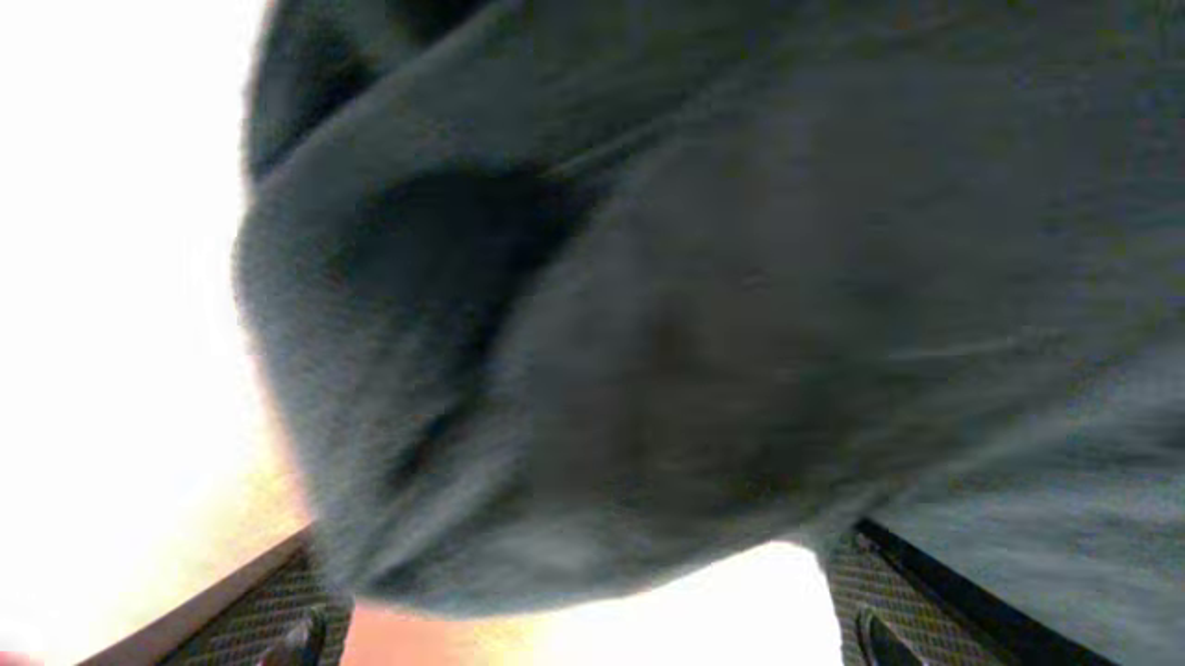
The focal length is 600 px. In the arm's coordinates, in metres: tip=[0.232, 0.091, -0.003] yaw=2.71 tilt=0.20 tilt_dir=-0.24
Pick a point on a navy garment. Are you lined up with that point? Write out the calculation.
Navy garment: pixel (710, 276)
Where the gripper would land: (596, 517)
Offset right in the picture ~ 0.014 m
Offset up in the picture ~ 0.041 m
Picture right, in the arm's axes = (cos(yaw), sin(yaw)) = (cos(2.71), sin(2.71)) = (-0.908, 0.418)
Picture up, in the arm's axes = (-sin(yaw), cos(yaw)) = (-0.418, -0.908)
Move = offset right * picture right + offset up * picture up = 0.014 * (-0.908, 0.418) + 0.041 * (-0.418, -0.908) = (-0.030, -0.031) m
Goal = tip + move = (0.232, 0.091) + (-0.030, -0.031) = (0.202, 0.060) m
Distance to move = sqrt((-0.030)**2 + (-0.031)**2) = 0.043 m
Lined up (within 0.02 m)? 0.043 >= 0.02, so no
